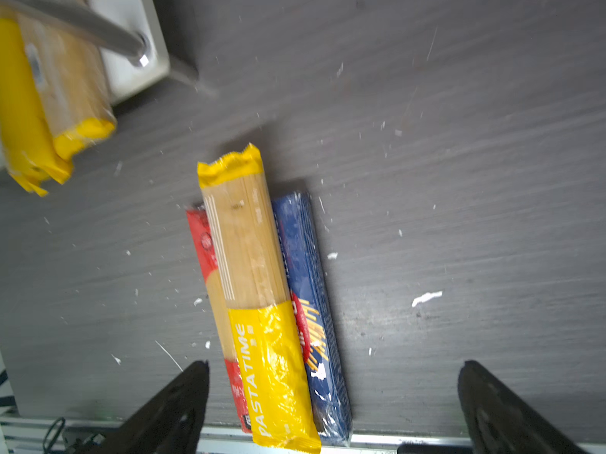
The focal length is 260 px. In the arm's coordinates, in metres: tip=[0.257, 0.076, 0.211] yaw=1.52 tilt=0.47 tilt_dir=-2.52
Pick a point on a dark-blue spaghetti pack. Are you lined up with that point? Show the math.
Dark-blue spaghetti pack: pixel (292, 208)
Where the gripper would land: (397, 255)
Gap right in the image ≈ -0.112 m
Gap up in the image ≈ 0.047 m
Image right, in the arm's axes = (cos(yaw), sin(yaw)) = (cos(1.52), sin(1.52)) = (0.051, 0.999)
Image up, in the arm's axes = (-sin(yaw), cos(yaw)) = (-0.999, 0.051)
Move = gap right · image right + gap up · image up = -0.112 · (0.051, 0.999) + 0.047 · (-0.999, 0.051) = (-0.053, -0.109) m
Goal = tip + move = (0.257, 0.076) + (-0.053, -0.109) = (0.204, -0.033) m
Distance to move = √((-0.053)² + (-0.109)²) = 0.121 m
Lined up (within 0.02 m)? 0.121 ≥ 0.02, so no
